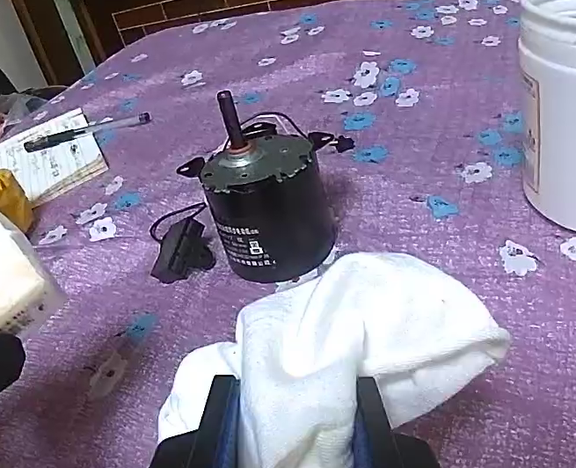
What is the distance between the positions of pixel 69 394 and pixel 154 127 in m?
0.29

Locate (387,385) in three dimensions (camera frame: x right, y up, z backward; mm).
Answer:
(22, -34, -116)

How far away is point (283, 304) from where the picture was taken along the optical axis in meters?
0.13

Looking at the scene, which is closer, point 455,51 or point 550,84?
point 550,84

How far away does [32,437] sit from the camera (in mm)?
220

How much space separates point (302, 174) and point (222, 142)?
6.94 inches

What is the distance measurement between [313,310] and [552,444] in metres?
0.11

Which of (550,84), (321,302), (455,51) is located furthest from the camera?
(455,51)

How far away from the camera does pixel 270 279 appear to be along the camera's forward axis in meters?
0.26

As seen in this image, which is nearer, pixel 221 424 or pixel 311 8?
pixel 221 424

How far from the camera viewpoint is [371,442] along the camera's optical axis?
0.299 feet

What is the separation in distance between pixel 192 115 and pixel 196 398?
0.37 metres

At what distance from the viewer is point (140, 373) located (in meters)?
0.24

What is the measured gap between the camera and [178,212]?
1.109 feet

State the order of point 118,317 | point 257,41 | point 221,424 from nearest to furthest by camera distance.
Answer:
point 221,424, point 118,317, point 257,41

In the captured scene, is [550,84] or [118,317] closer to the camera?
[550,84]

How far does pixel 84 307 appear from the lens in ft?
0.94

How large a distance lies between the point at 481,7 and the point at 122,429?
1.730ft

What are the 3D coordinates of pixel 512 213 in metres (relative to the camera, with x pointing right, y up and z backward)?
(0.115, 0.011, -0.261)

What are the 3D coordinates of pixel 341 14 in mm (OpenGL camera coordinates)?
(60, 247, -573)

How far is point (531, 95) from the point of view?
22.1cm

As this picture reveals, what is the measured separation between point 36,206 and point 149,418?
0.860 feet

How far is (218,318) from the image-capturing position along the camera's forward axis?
0.25 meters
